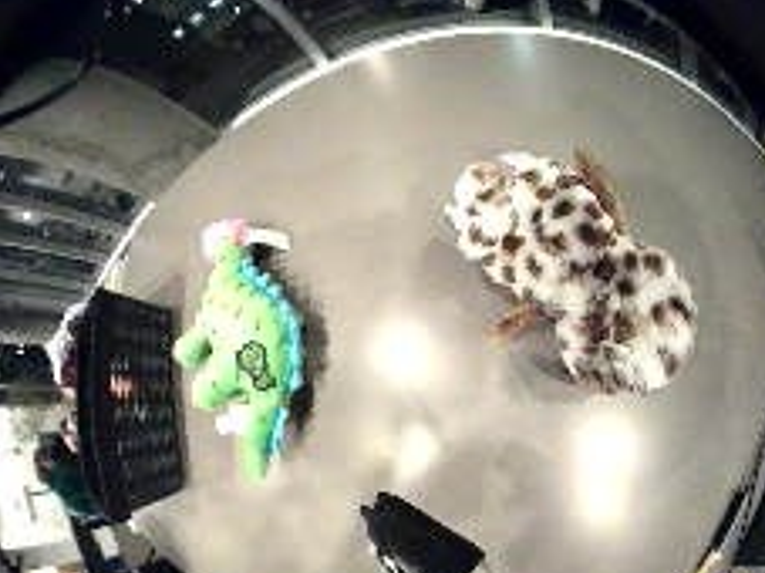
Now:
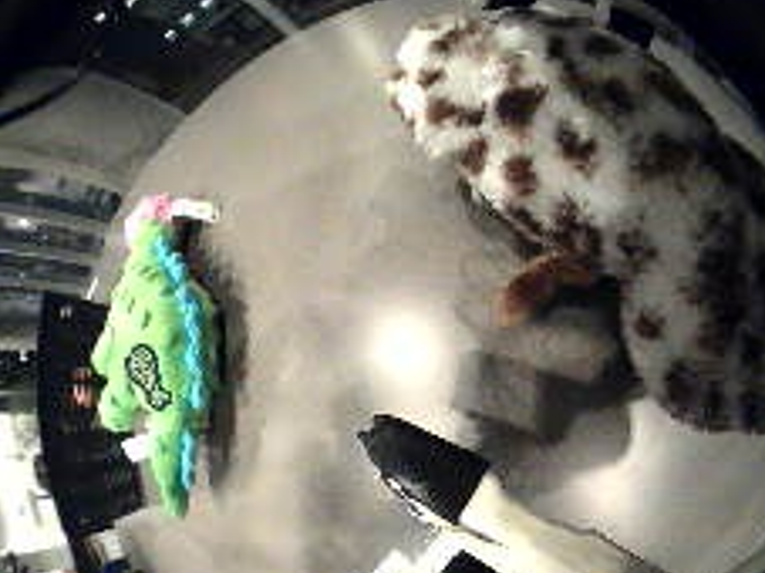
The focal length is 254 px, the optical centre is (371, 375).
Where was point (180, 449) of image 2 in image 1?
[275, 420]
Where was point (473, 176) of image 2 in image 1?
[486, 268]
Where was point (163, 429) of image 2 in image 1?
[264, 405]
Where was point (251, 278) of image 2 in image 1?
[324, 299]
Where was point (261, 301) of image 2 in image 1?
[338, 318]
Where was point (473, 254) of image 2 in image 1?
[481, 301]
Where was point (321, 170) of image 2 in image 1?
[382, 228]
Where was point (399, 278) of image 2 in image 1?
[437, 312]
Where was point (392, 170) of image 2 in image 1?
[433, 238]
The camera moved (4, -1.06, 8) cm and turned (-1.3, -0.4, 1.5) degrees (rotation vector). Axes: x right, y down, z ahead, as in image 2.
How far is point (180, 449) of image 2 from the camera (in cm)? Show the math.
Match in image 1: (275, 420)
Lens distortion: too large to triangulate
Depth ≈ 13.5 cm
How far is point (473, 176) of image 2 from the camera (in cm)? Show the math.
Match in image 1: (486, 268)
Lens distortion: too large to triangulate
Depth ≈ 6.4 cm
